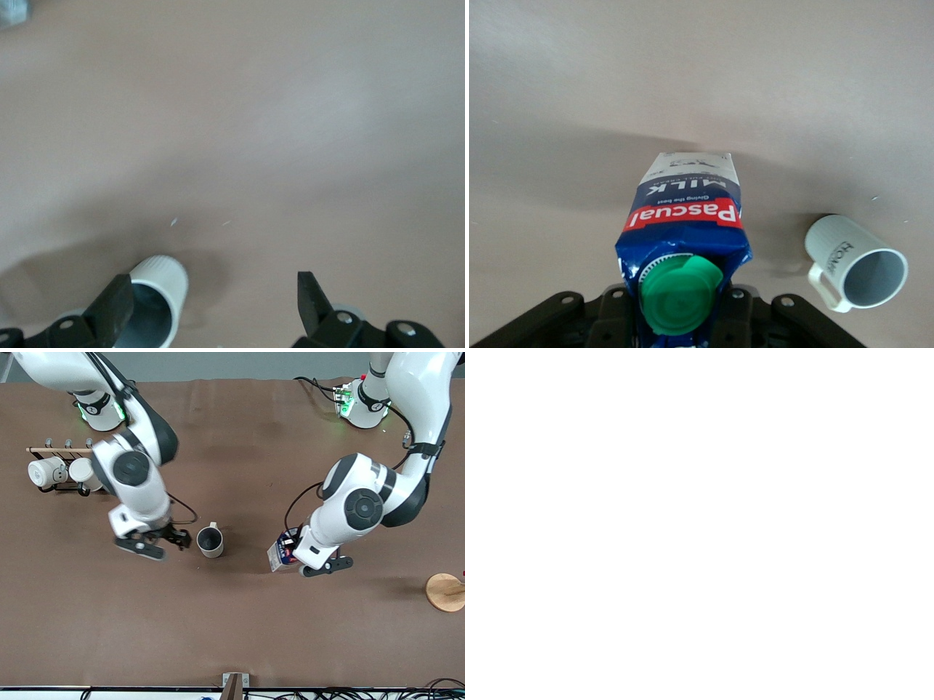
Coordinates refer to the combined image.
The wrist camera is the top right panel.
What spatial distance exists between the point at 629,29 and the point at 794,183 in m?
0.27

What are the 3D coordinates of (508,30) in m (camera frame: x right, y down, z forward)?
(-0.198, -0.149, 0.283)

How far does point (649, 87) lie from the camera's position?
1.041ft

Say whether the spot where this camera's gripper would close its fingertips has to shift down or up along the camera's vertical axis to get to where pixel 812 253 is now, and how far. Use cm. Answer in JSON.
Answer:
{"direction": "down", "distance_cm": 4.0}

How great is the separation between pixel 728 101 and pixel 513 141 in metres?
0.25

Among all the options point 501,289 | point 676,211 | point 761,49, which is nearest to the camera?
point 676,211

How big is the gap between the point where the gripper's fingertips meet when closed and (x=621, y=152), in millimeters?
214

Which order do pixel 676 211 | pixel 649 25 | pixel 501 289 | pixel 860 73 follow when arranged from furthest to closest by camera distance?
pixel 501 289
pixel 860 73
pixel 649 25
pixel 676 211

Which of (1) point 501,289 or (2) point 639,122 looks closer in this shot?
(2) point 639,122

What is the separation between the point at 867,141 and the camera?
1.220ft

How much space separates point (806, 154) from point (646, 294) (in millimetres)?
312

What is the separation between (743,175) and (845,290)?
0.615 ft

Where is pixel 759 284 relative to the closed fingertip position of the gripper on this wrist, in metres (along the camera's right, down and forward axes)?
(0.095, 0.100, 0.259)

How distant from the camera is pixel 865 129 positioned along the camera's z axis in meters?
0.37

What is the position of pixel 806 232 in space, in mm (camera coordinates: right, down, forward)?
(148, 80, 404)

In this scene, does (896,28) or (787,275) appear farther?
(787,275)

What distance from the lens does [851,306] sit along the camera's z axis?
342 millimetres

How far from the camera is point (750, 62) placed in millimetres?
322

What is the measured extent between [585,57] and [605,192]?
156 millimetres

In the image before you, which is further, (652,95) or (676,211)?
(652,95)

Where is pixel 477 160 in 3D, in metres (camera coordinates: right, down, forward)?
(-0.258, -0.019, 0.318)

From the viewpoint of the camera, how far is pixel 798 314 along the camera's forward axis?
0.10 metres

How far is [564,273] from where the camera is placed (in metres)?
0.38

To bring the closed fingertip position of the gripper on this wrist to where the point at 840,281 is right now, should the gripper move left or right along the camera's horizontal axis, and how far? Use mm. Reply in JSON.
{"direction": "right", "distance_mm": 162}

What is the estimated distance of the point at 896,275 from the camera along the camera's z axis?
327mm

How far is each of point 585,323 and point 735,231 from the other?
0.07 metres

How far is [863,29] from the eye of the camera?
0.33 m
